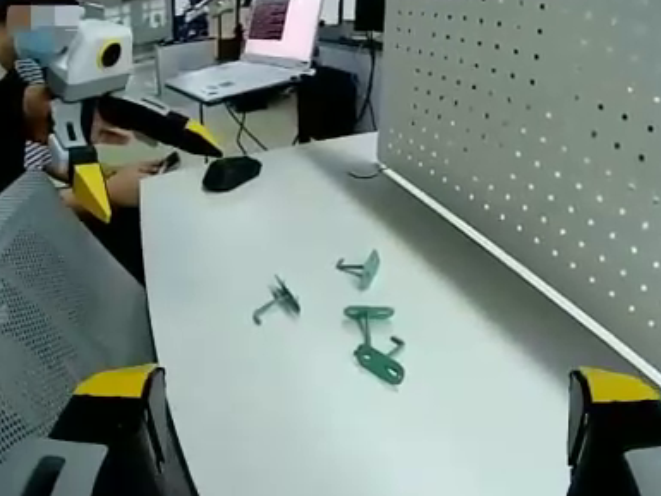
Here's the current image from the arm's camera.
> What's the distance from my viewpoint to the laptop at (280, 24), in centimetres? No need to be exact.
Roughly 76 centimetres from the viewpoint.
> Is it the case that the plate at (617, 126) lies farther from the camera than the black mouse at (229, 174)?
No.
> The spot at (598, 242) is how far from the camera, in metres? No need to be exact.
It's about 0.27 metres away.
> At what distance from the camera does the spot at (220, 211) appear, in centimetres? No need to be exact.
About 48 centimetres from the camera.
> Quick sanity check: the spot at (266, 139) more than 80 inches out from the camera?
Yes.
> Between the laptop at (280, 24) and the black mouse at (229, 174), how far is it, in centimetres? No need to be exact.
Close to 49 centimetres.
